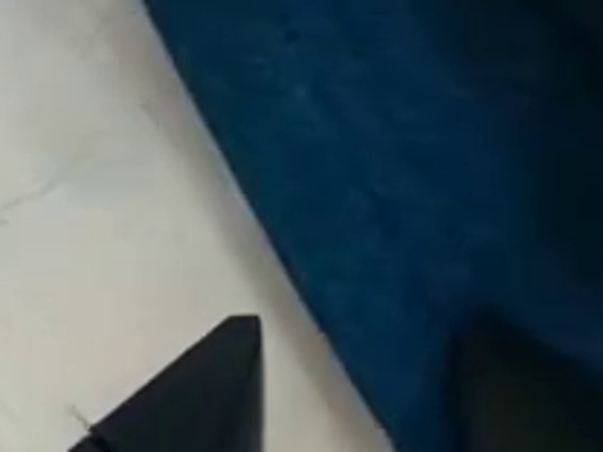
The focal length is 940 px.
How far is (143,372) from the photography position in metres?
0.109

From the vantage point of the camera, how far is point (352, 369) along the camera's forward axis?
98 mm

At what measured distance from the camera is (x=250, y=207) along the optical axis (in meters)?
0.099

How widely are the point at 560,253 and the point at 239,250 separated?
1.36 inches

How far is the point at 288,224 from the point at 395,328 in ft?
0.050

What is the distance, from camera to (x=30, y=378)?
112 millimetres

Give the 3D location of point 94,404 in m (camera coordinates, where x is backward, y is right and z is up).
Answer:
(-0.111, -0.024, -0.021)

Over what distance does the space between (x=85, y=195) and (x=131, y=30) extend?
20 millimetres

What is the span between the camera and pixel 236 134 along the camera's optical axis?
98 millimetres

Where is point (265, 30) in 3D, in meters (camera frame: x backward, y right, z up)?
(-0.096, -0.004, 0.020)

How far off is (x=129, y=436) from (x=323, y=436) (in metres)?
0.034

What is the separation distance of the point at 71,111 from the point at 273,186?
0.089 feet

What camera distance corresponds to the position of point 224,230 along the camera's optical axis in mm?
105

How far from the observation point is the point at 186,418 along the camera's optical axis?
3.11 inches

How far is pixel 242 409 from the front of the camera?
8.6cm

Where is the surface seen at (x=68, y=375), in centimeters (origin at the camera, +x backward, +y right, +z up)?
(-11.1, -2.7, -1.8)

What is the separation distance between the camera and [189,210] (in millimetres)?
106
